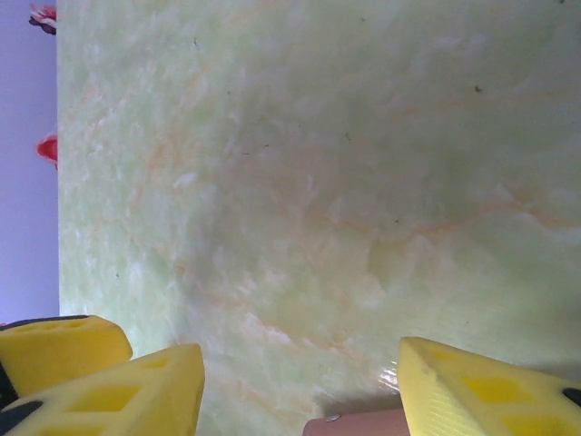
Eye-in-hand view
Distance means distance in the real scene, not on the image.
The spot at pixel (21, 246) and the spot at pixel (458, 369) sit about 578 mm from each other.
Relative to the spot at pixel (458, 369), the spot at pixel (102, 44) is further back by 262 mm.
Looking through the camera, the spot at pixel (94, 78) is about 349 mm away.
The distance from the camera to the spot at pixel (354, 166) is 153 mm.
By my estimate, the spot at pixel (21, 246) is 481 mm from the camera.
